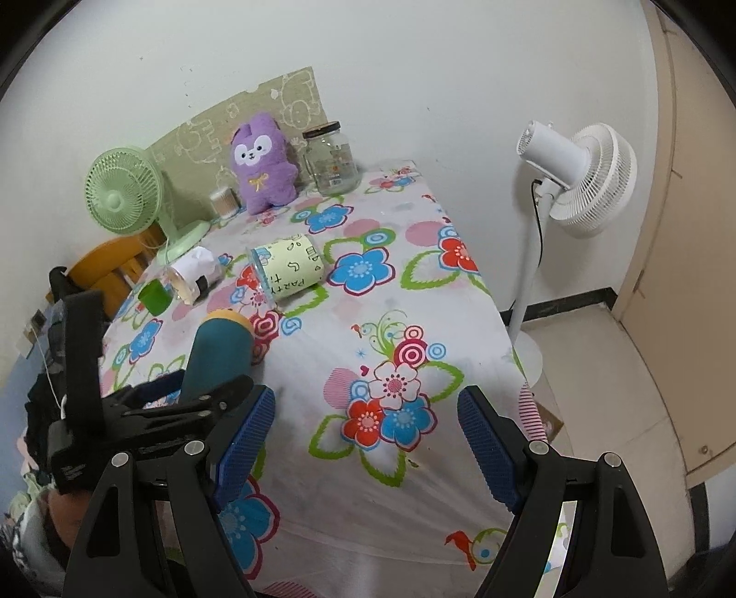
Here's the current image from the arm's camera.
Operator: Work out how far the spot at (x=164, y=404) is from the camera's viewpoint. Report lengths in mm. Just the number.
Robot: 257
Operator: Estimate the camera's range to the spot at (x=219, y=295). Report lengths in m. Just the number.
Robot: 0.378
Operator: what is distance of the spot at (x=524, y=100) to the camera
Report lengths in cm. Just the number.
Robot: 46.6
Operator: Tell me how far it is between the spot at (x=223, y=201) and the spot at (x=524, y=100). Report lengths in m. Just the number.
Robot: 0.795
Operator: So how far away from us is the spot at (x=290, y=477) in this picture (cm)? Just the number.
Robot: 18.1
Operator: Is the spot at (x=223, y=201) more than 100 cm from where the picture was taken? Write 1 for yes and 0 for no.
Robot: 0
